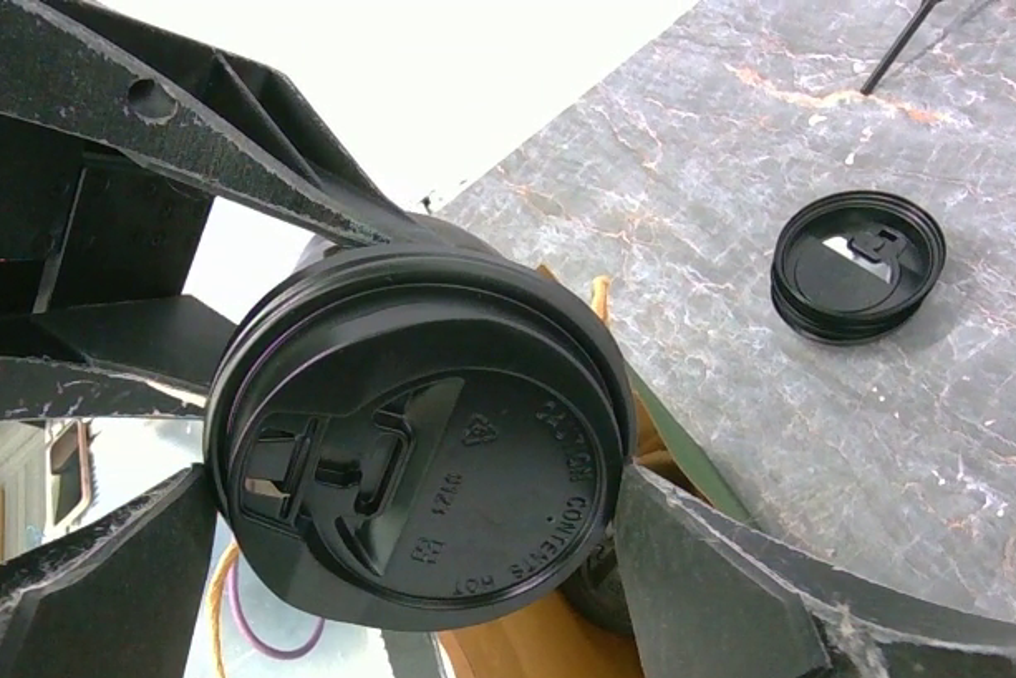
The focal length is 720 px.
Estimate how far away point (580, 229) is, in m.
0.633
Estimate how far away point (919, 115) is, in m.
0.500
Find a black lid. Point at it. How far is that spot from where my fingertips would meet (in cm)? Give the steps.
Where the fingertips would meet: pixel (413, 481), depth ≈ 15.0 cm
Black lid: pixel (861, 247), depth ≈ 45.5 cm
Ahead = object depth - fingertip depth = 45.5 - 15.0 = 30.5 cm
Right of the fingertips ≈ 28.3 cm
Down from the fingertips ≈ -11.4 cm
Straight-line distance = √(ahead² + right² + down²) = √(30.5² + 28.3² + (-11.4)²) = 43.1 cm
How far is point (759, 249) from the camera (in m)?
0.534
